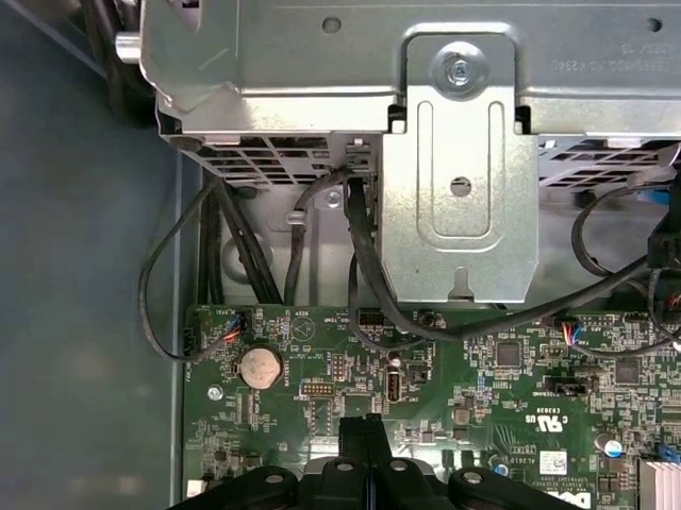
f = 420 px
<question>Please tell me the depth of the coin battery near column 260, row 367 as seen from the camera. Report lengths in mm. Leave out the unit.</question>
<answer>207</answer>
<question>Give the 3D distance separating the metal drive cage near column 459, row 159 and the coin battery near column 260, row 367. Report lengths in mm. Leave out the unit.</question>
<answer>136</answer>
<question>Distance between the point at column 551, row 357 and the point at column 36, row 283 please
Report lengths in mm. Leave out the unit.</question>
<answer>215</answer>
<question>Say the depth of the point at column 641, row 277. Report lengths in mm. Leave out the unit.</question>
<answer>204</answer>
